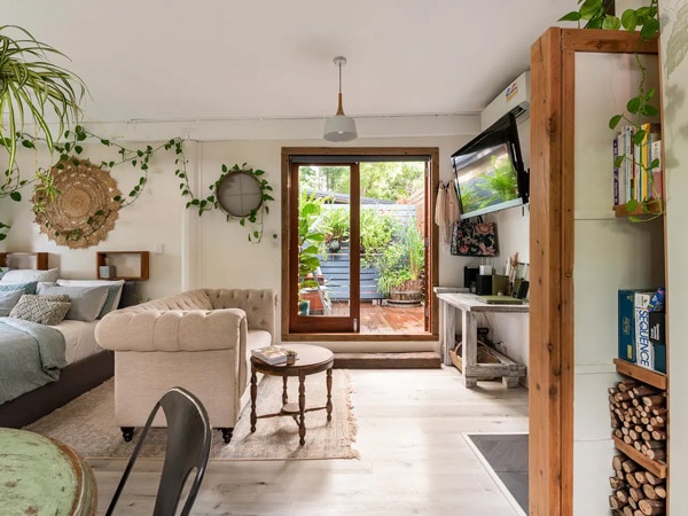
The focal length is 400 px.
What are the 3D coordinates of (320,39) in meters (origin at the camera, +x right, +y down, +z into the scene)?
(-0.16, -1.52, 2.76)

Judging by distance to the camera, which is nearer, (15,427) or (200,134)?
(15,427)

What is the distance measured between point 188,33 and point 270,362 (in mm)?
2267

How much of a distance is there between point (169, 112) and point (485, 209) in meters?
3.40

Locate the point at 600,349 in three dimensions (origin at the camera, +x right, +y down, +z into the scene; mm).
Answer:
(935, 333, 1446)

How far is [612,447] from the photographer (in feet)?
4.80

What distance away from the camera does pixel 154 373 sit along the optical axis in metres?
2.40

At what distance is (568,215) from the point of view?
4.66 ft

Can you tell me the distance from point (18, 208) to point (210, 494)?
4.35 metres

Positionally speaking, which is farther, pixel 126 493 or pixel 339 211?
pixel 339 211

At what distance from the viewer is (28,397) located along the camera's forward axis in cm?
274

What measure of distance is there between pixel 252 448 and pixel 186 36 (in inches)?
109

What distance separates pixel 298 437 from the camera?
261 centimetres

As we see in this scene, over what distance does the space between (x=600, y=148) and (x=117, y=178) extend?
4723 millimetres

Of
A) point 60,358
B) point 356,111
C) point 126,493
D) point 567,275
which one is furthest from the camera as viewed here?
point 356,111

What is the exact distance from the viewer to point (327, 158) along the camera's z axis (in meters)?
4.53

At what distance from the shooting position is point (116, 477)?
2145 millimetres

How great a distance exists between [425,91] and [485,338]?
2635mm

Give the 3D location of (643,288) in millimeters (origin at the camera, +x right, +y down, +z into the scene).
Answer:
(1088, 110, 1438)

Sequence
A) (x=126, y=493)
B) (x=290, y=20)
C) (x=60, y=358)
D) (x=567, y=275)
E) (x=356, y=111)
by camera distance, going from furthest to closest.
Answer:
(x=356, y=111) > (x=60, y=358) > (x=290, y=20) > (x=126, y=493) > (x=567, y=275)

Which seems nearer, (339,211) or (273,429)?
(273,429)

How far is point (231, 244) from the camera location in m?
4.50

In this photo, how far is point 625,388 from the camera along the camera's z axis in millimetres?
1400
